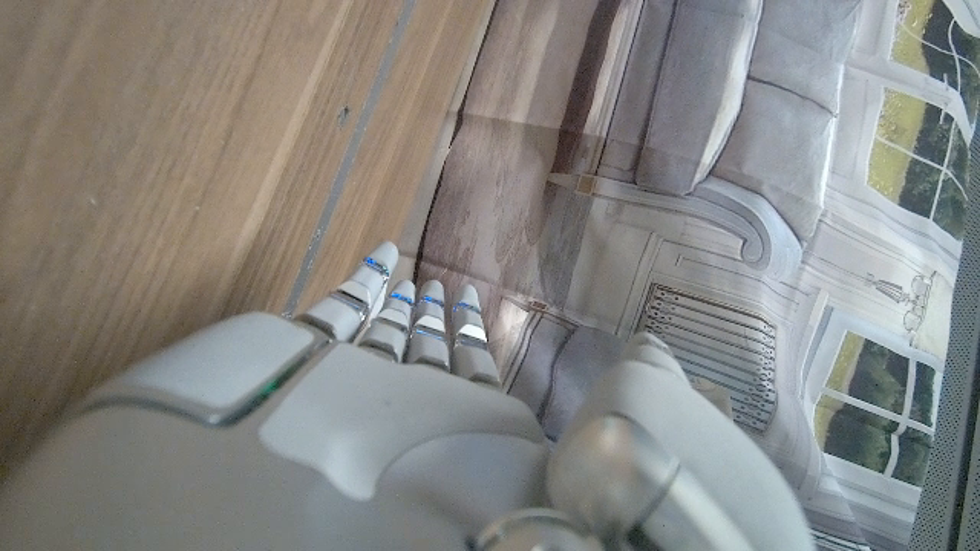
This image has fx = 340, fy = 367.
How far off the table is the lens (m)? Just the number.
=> 0.123
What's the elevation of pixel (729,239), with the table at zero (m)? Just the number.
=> 0.431
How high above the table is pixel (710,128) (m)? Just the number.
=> 0.369
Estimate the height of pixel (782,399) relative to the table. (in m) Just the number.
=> 0.561
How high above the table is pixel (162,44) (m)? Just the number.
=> 0.000
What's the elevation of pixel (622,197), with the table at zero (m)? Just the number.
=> 0.289
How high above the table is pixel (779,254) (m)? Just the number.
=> 0.510
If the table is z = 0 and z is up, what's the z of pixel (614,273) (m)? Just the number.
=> 0.318
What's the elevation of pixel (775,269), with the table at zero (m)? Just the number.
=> 0.511
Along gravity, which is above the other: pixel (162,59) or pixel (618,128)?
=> pixel (618,128)
